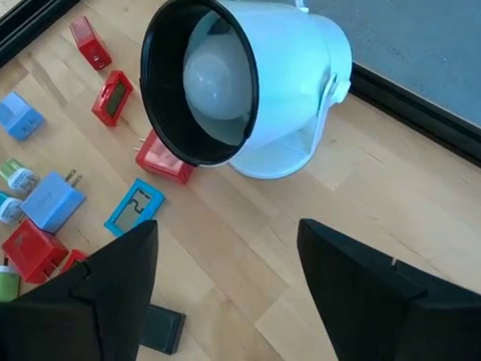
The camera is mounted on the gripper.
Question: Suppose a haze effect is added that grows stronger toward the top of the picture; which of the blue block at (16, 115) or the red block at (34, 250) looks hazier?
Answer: the blue block

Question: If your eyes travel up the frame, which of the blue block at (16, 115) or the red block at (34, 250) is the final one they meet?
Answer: the blue block

